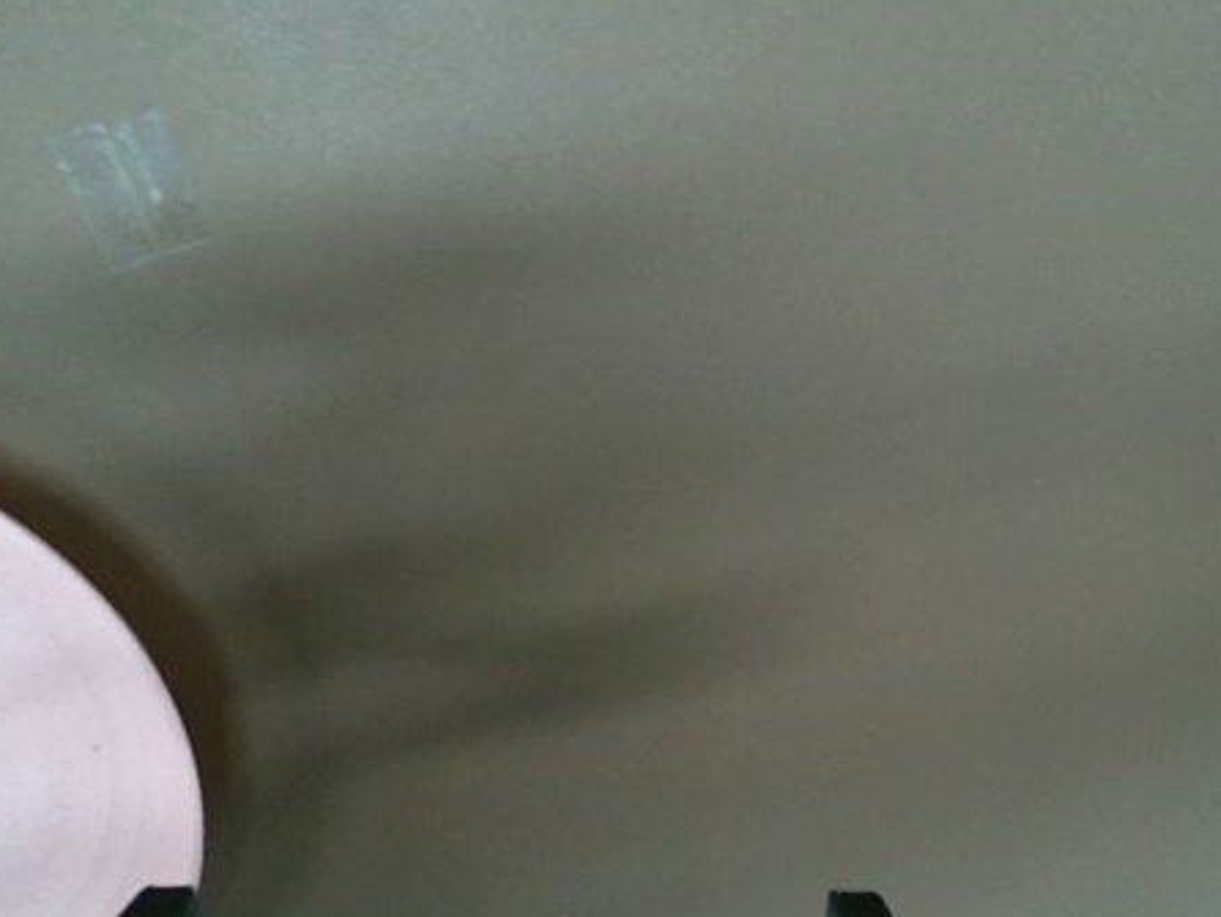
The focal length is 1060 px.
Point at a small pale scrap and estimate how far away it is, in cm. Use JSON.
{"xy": [121, 165], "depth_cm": 23.2}
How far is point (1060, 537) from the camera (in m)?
0.306
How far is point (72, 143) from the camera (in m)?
0.228
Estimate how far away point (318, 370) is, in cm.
25.3
